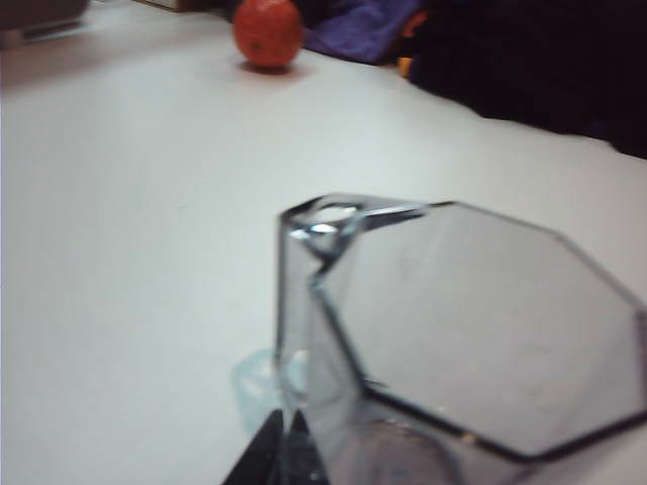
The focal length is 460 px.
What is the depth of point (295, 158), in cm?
36.7
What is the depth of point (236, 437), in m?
0.18
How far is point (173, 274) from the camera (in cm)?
24.7
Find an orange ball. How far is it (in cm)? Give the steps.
Position in the image: (268, 29)
Edges: (234, 33), (302, 33)
Size in the image = 302 - 234 = 68 px
True size ≈ 7.4 cm
Depth = focal length · true size / size in the image = 460 · 7.4 / 68 = 50.1 cm
